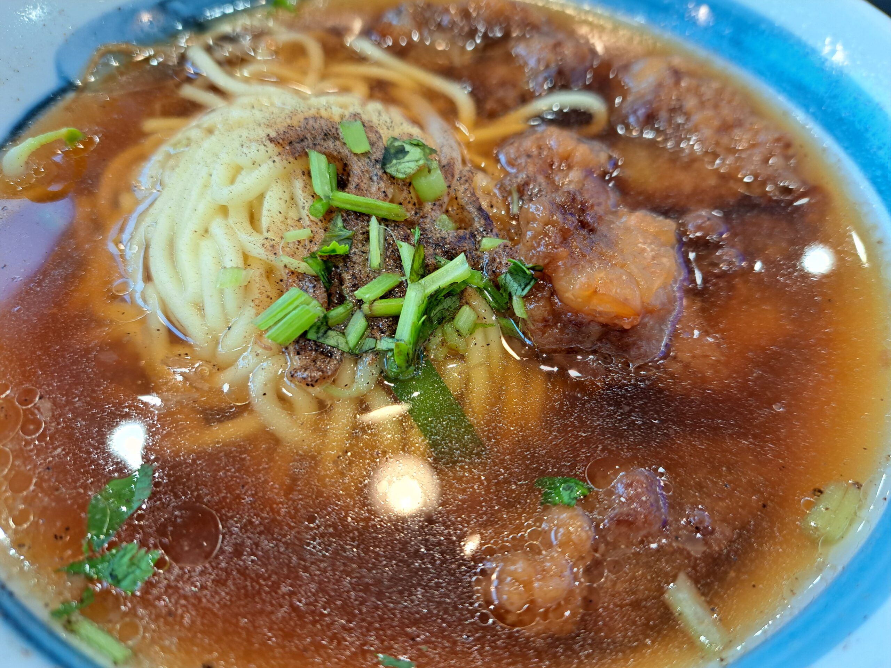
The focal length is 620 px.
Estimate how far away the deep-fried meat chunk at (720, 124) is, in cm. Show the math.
Endpoints: (613, 144), (795, 144)
True span ≈ 4.1 cm
Apparent span = 795 − 613 = 182 px
Depth = focal length × true span / apparent span = 620 × 4.1 / 182 = 14.0 cm
